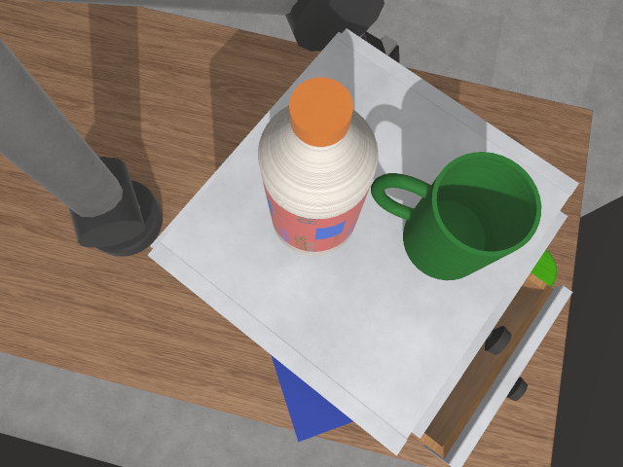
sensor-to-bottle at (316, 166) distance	25cm.
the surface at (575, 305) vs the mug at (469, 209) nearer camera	The mug at (469, 209).
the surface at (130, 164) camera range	82cm.
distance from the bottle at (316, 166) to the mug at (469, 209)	19cm.
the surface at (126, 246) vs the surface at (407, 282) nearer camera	The surface at (407, 282).
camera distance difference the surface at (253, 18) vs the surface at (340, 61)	128cm.
